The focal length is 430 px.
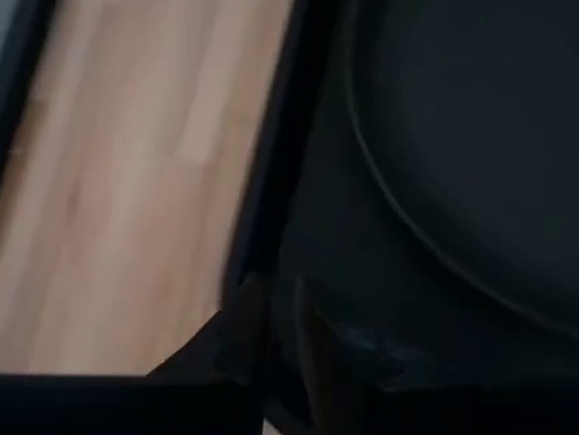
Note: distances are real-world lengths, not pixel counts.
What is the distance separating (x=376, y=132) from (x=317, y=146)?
3.6cm

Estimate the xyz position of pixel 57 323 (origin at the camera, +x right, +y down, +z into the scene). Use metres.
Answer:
(-0.143, 0.065, 0.247)

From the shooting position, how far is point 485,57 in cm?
21.0

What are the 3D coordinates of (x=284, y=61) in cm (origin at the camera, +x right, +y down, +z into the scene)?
(-0.3, -8.1, 22.3)

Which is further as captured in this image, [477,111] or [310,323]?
[477,111]

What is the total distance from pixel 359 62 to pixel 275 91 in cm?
4.4

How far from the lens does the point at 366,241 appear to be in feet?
0.688

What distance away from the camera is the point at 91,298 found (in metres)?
0.245

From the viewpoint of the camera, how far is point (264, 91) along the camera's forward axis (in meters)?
0.244

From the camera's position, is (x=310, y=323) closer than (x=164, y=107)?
Yes

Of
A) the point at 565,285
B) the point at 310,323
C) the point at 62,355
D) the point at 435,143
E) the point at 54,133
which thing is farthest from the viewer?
the point at 54,133

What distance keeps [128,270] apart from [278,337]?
0.100 metres

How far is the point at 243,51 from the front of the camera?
253 mm

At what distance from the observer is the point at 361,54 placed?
8.14 inches

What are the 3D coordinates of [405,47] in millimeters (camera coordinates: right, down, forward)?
(56, -83, 214)

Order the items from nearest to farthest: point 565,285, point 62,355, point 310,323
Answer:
point 310,323, point 565,285, point 62,355

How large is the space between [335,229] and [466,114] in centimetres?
8.1

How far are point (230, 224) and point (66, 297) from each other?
115mm

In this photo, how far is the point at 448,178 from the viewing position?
198 mm

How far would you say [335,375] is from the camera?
7.6cm

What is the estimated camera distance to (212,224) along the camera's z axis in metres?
0.236

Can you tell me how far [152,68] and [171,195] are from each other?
86 millimetres

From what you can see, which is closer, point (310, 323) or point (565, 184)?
point (310, 323)
